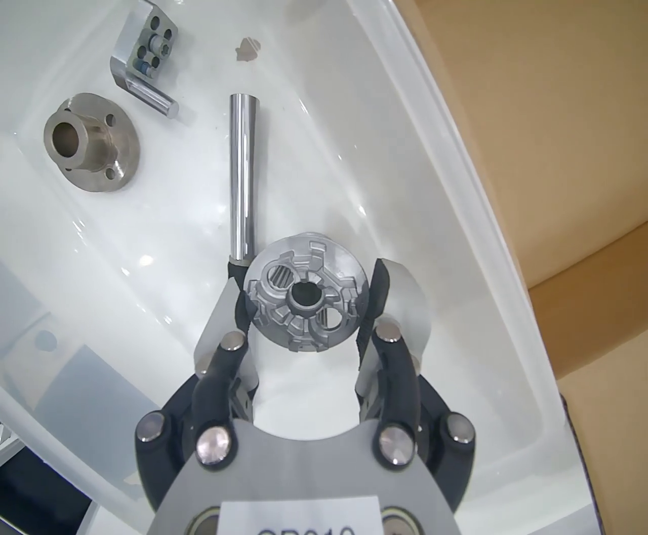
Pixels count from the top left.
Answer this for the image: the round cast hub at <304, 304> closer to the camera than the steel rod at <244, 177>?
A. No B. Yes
B. Yes
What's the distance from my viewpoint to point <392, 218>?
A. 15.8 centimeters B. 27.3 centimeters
A. 15.8 centimeters
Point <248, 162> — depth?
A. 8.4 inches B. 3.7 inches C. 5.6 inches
C. 5.6 inches
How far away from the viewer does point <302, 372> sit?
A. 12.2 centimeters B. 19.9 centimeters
B. 19.9 centimeters
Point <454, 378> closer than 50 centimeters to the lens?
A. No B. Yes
B. Yes
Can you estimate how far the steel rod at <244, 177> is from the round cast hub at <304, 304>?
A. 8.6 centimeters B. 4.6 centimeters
A. 8.6 centimeters
